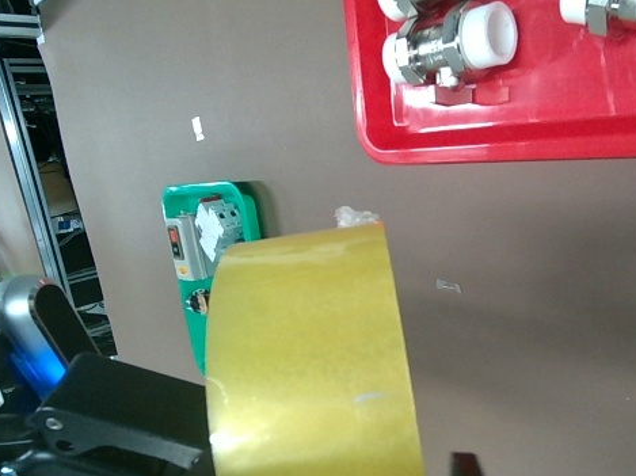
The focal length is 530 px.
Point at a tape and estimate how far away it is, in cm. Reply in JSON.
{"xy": [311, 407], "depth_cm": 12.6}
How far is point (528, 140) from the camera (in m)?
0.380
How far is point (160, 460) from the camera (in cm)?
21.9
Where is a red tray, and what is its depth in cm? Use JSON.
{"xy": [579, 95], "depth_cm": 36.0}
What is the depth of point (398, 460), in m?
0.124
